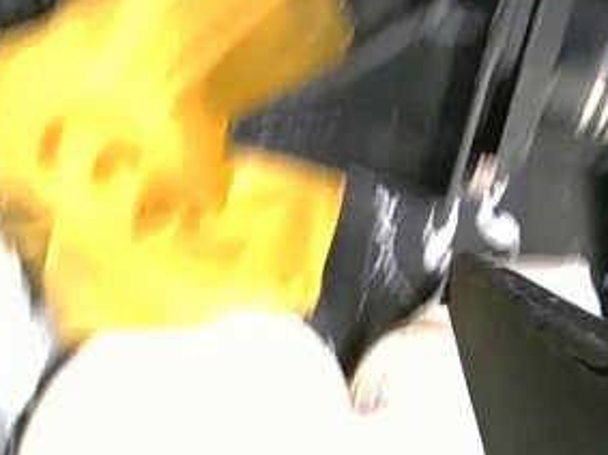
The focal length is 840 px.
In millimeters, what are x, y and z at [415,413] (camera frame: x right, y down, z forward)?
(53, 89, 419)

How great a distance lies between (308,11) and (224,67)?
0.122ft

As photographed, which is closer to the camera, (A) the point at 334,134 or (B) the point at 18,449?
(A) the point at 334,134

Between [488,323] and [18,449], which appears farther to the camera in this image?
[18,449]

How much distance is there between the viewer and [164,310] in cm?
31.1

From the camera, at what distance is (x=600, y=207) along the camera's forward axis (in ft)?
1.68

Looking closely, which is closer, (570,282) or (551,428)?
(551,428)

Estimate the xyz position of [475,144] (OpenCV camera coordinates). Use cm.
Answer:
(5.7, -2.8, 28.8)

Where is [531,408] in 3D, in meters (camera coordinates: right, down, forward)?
(0.030, 0.024, 0.117)

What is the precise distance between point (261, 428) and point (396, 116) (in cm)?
17.9

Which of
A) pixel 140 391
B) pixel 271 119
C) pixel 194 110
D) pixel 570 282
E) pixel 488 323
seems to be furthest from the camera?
pixel 570 282

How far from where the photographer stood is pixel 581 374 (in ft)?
0.33

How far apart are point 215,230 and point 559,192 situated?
0.811 feet

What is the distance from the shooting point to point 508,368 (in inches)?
4.98

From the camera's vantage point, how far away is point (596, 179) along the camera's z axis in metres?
0.50

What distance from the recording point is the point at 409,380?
42.2 centimetres

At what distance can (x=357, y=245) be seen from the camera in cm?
41.3

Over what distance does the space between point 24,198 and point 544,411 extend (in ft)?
0.73

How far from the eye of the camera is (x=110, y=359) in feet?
1.11

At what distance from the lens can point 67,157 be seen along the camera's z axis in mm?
285

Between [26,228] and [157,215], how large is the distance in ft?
0.17

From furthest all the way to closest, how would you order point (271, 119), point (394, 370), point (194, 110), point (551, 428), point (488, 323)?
1. point (394, 370)
2. point (194, 110)
3. point (271, 119)
4. point (488, 323)
5. point (551, 428)

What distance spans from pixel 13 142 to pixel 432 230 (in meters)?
0.23
